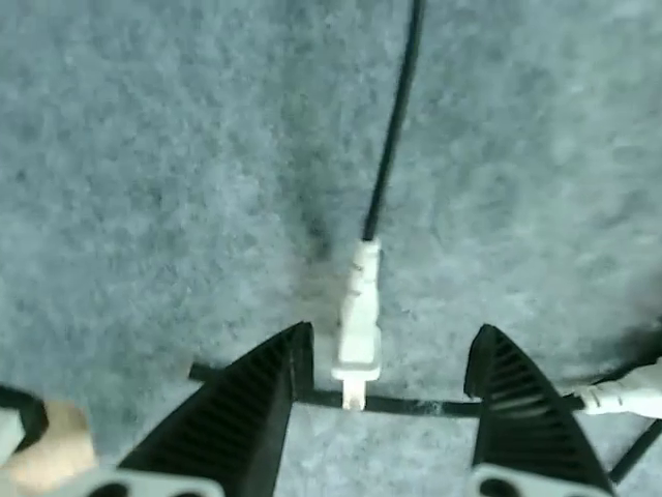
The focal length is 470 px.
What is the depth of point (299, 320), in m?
0.142
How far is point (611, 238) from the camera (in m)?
0.152
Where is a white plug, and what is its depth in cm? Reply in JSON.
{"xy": [357, 364], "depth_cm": 13.1}
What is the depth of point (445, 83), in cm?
12.7
